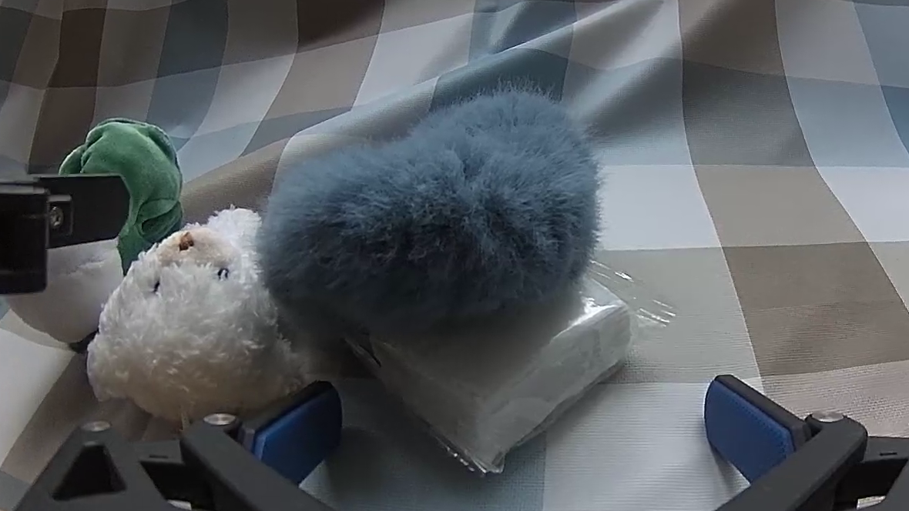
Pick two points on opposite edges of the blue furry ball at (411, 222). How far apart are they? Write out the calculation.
Physical size ≈ 8.4 cm
Edge pixels: (259, 261), (598, 176)
Size in pixels = sqrt((598 - 259)^2 + (261 - 176)^2) = 349 px
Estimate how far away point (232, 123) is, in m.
0.314
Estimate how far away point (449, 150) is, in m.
0.136
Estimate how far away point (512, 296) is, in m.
0.128
